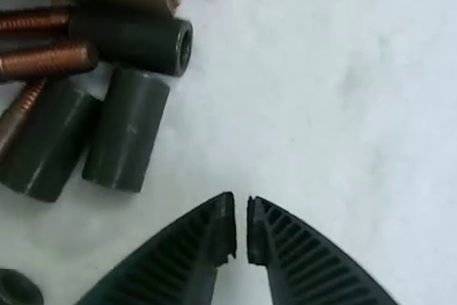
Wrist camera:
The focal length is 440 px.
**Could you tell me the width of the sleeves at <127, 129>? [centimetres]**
1.7cm

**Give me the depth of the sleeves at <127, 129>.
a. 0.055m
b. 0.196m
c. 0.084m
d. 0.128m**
d.

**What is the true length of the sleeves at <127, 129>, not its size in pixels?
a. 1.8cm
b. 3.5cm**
b.

